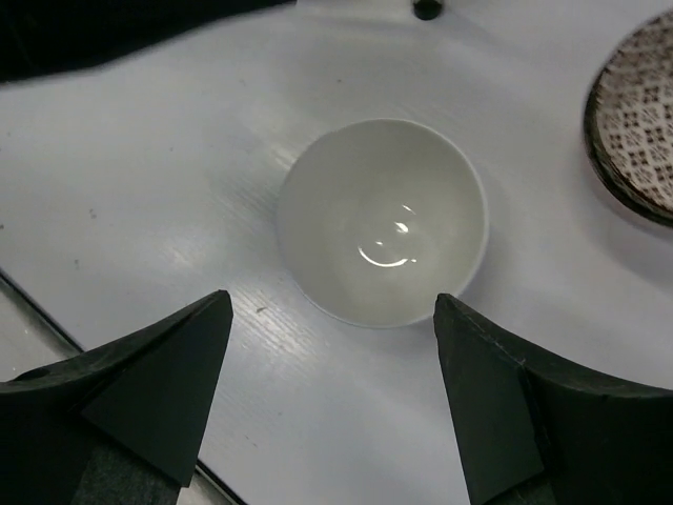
Query: From the camera, how far is the spot at (42, 387)? Roughly is fine.
Result: around 64 mm
Query: From the camera, how far is the spot at (410, 310)? Roughly is fine.
Result: around 279 mm
Query: From the camera, how far is the spot at (344, 288)? Roughly is fine.
Result: around 287 mm
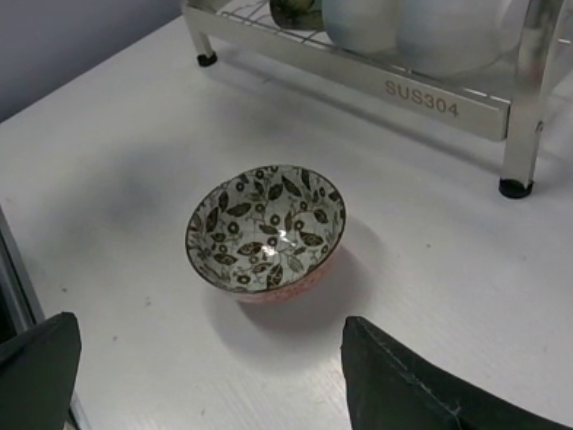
Query: From the camera, how far is the spot at (172, 290)? Roughly is fine.
Result: around 459 mm
Query: From the camera, how far is the spot at (59, 333)? Roughly is fine.
Result: around 127 mm
Query: From the camera, how far is the spot at (343, 77)? Roughly is fine.
Result: around 504 mm
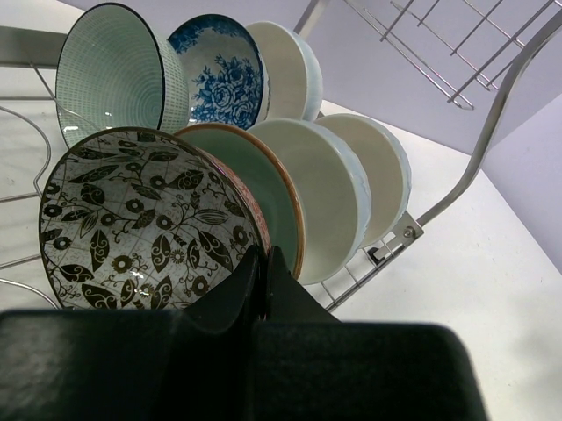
Query: From the camera, how far is the spot at (524, 287)? Roughly is fine.
Result: around 589 mm
Query: From the camera, how far is the spot at (184, 174)? Roughly is fine.
Result: around 170 mm
Query: From the camera, how far is the spot at (537, 71)? Roughly is fine.
Result: around 714 mm
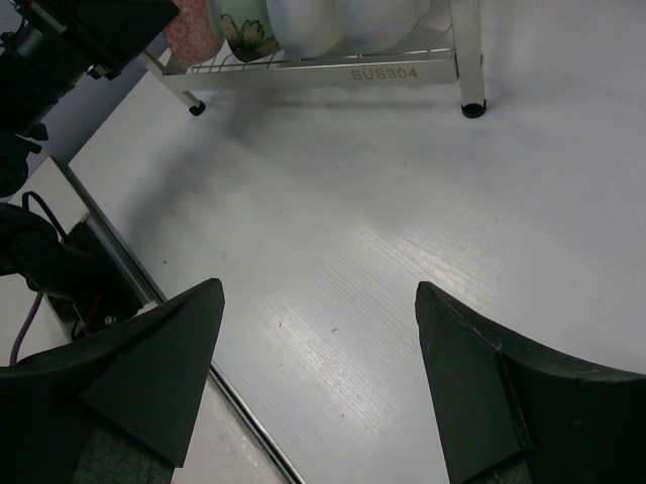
Query: From the camera, how far is the spot at (354, 288)? Roughly is fine.
Result: around 376 mm
Query: From the camera, how far is the spot at (364, 189)? Roughly is fine.
Result: around 412 mm
Query: From the camera, how far is the spot at (373, 105)? Roughly is fine.
Result: around 448 mm
